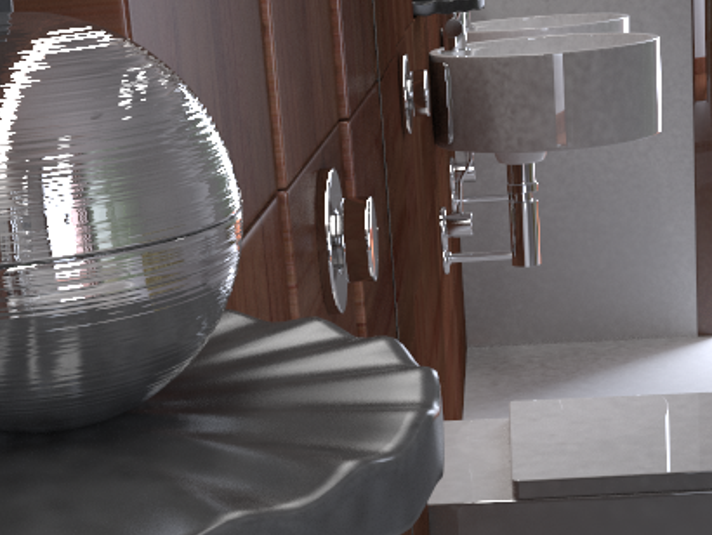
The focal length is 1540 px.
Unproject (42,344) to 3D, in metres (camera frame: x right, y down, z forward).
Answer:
(-0.07, 0.02, 0.34)

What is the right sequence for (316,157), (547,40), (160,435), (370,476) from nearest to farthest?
(370,476) < (160,435) < (316,157) < (547,40)

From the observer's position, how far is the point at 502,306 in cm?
150

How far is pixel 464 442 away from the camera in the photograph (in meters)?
1.53

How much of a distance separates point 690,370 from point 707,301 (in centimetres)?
7

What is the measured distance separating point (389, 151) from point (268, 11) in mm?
633

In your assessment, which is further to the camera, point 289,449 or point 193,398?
point 193,398

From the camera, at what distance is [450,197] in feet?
4.86

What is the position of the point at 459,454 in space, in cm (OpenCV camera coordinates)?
(10, 19, 154)

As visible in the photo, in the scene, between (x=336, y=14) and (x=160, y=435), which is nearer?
(x=160, y=435)

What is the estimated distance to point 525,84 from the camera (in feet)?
4.77

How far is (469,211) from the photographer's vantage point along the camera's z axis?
4.87 feet

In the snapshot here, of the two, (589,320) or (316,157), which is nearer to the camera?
(316,157)

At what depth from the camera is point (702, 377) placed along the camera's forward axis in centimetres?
150

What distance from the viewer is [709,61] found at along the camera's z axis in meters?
1.43

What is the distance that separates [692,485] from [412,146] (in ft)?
1.44

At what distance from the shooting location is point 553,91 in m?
1.45

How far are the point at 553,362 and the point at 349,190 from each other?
0.41m

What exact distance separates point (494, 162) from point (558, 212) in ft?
0.26

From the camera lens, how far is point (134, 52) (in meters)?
0.37

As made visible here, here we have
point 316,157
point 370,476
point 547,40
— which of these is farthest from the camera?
point 547,40

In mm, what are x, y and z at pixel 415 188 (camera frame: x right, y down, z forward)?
(57, -75, 1483)

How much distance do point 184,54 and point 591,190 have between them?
0.89 m
